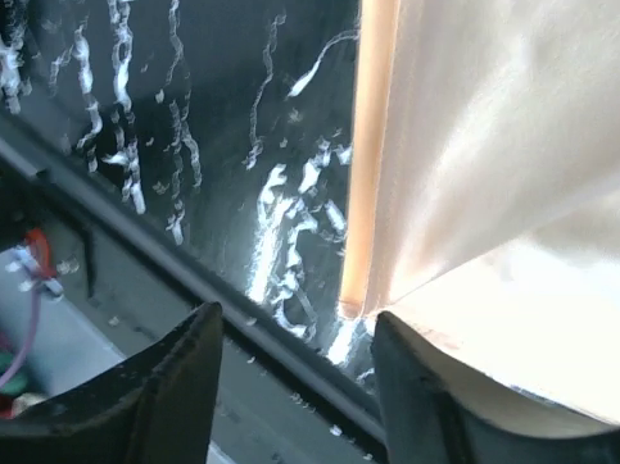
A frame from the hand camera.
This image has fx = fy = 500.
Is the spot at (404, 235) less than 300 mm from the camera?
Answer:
Yes.
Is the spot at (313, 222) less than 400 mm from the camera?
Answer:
Yes.
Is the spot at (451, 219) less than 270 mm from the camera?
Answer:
Yes.
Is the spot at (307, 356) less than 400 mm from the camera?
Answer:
Yes.
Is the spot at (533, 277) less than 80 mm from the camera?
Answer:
No.
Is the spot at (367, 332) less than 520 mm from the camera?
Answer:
Yes.
